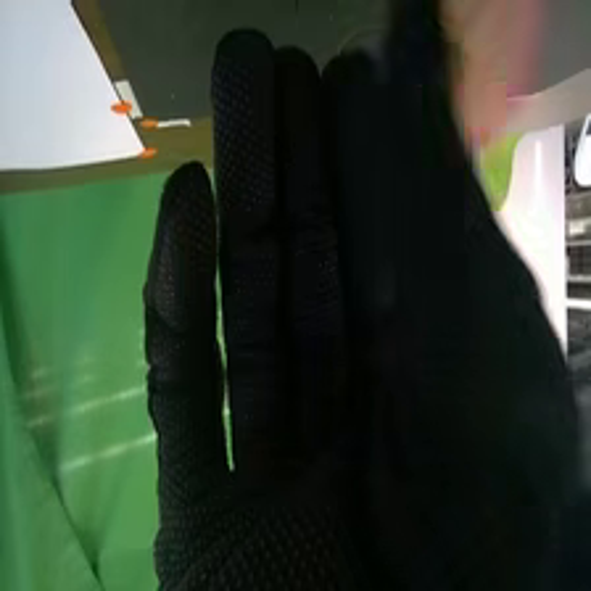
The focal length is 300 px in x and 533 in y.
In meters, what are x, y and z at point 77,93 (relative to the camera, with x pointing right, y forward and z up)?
(-0.133, 0.178, 0.068)

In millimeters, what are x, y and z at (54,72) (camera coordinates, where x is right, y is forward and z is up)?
(-131, 158, 67)

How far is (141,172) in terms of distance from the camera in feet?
1.09

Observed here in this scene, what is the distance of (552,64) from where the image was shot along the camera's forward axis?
26.3cm

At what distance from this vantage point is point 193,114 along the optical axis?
0.775 ft

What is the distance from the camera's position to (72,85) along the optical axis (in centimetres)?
17.1

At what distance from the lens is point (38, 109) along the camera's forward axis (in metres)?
0.18

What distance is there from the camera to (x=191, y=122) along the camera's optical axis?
0.808 feet

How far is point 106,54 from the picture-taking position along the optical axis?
0.509ft

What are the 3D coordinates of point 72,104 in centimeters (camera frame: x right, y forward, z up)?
(-14.3, 18.7, 6.7)

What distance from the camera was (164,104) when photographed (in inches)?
8.34

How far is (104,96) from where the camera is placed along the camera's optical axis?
0.19m
